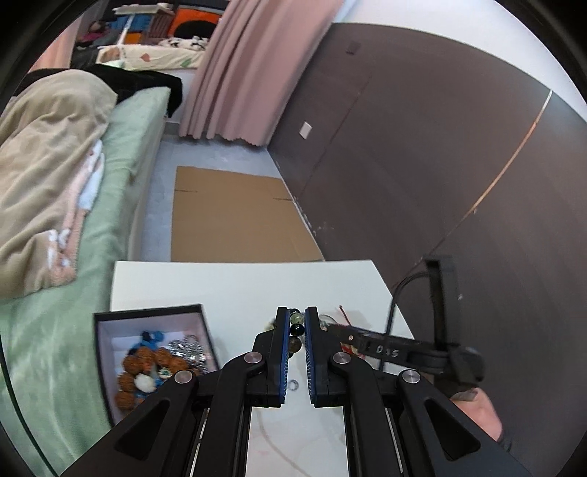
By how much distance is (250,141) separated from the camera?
149.9cm

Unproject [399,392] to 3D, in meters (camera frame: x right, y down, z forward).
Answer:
(0.036, 0.048, 0.062)

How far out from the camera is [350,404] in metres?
0.062

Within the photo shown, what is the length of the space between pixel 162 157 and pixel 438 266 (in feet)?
4.675

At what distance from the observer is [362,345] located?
0.185 m

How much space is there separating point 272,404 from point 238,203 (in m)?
1.115

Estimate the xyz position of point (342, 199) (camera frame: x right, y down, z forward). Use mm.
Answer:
(214, -253, 997)

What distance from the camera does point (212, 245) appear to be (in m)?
0.867

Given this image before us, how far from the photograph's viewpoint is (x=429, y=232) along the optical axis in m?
0.649

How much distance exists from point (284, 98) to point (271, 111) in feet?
0.426

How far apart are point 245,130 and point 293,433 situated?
5.534 feet

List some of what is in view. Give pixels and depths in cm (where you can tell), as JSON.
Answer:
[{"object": "dark beaded bracelet", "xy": [296, 328]}, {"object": "white table", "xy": [235, 286], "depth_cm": 28.0}]

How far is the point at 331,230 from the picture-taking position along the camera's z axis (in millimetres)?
1058

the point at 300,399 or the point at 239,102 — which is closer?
the point at 300,399

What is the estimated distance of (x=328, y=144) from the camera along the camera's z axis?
1060mm

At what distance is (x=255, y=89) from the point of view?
1.187 metres

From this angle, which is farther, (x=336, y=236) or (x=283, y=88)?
(x=283, y=88)

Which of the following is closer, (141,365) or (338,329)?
(141,365)
